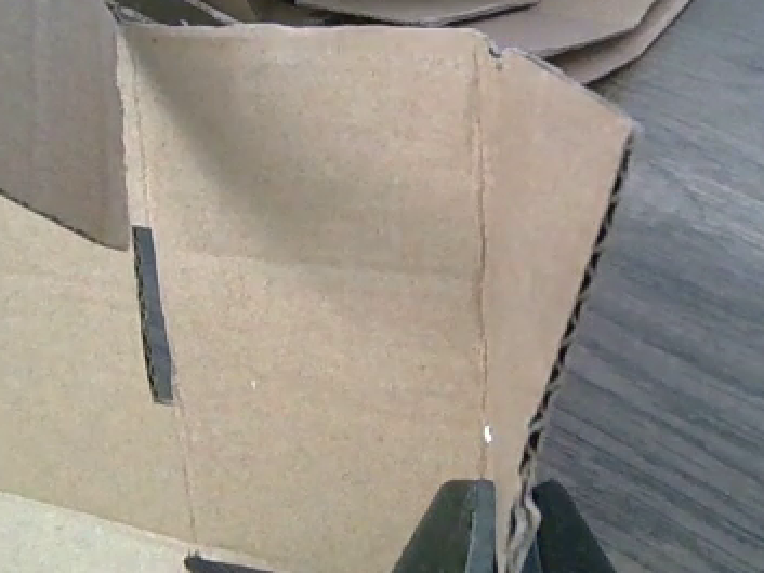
1. How does the arm need to move the fingertips, in the gripper frame, to reach the box at x=317, y=292, in centimeters? Round it. Number only. Use signs: + is left and down and forward.
[+3, -1, +3]
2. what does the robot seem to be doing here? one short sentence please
it seems to be folding or handling a flattened cardboard box.
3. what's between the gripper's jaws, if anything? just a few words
the edge of a cardboard flap
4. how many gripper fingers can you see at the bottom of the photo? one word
two
